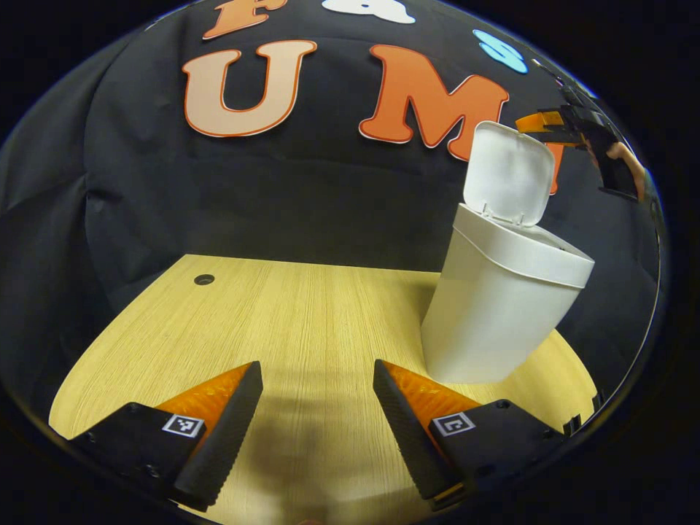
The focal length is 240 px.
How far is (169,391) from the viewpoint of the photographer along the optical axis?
0.672ft

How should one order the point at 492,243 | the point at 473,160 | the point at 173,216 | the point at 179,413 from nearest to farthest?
the point at 179,413 < the point at 492,243 < the point at 473,160 < the point at 173,216

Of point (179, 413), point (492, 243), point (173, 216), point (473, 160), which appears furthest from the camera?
point (173, 216)

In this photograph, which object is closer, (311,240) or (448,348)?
(448,348)

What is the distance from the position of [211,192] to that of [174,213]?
0.126 meters

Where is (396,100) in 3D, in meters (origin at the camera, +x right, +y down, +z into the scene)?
(0.108, -0.360, 0.349)

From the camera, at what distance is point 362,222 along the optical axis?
541 millimetres

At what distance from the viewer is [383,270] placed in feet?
2.092

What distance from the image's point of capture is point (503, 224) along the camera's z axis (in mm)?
345

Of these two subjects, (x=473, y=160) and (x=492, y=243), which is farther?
(x=473, y=160)

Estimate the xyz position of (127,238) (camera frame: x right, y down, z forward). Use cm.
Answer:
(-55.8, -7.6, 39.0)

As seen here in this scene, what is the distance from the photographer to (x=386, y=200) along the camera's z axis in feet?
1.667

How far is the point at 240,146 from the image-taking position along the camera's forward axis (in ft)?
1.222

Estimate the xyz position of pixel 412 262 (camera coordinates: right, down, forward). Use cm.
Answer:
(17.8, -0.2, 64.6)

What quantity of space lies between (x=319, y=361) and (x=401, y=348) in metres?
0.148

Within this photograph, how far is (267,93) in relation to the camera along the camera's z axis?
0.303 m

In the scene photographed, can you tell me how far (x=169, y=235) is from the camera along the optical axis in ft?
1.556

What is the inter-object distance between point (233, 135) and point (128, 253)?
0.436m

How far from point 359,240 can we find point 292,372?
384 millimetres

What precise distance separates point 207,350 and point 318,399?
0.196 metres

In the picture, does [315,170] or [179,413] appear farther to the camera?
[315,170]

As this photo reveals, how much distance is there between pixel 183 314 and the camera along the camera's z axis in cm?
35.1

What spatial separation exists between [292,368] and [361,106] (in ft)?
1.751
